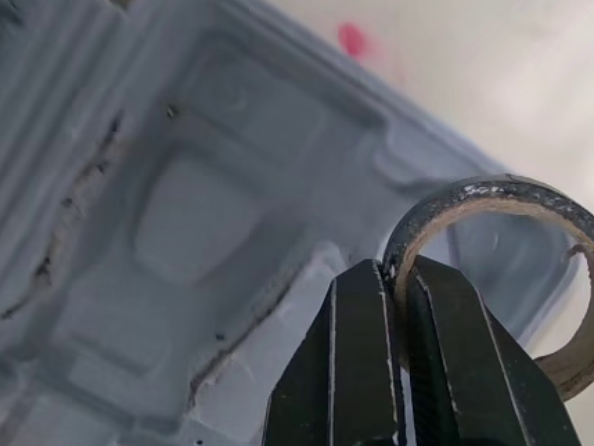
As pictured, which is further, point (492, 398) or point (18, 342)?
point (18, 342)

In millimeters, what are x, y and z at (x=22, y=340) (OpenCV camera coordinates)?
(-66, 28, 135)

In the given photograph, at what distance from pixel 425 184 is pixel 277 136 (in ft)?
0.120

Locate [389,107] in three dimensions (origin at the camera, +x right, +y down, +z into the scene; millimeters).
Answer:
(20, -25, 118)

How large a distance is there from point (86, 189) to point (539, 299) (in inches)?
4.31

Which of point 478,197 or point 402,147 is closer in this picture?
point 478,197

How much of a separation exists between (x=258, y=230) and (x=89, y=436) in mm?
72

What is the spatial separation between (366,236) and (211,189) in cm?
3.9

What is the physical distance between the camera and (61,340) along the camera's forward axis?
0.136 metres

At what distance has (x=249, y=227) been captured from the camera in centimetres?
13.4

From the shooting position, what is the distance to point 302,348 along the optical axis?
0.071 meters

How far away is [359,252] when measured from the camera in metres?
0.134

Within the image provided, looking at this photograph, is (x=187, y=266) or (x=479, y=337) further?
(x=187, y=266)

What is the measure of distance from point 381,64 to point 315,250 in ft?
0.159

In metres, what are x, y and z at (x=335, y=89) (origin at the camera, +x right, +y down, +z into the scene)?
(0.009, -0.029, 0.120)

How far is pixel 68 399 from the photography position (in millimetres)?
140

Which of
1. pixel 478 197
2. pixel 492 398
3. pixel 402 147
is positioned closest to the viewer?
pixel 492 398

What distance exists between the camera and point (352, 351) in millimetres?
65

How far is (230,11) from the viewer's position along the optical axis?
114 millimetres

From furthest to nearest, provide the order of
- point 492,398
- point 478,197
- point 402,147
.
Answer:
point 402,147 > point 478,197 > point 492,398

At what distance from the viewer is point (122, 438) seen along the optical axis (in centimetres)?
14.6

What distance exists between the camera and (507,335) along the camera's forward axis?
0.225ft

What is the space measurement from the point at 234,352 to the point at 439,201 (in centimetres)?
7.3
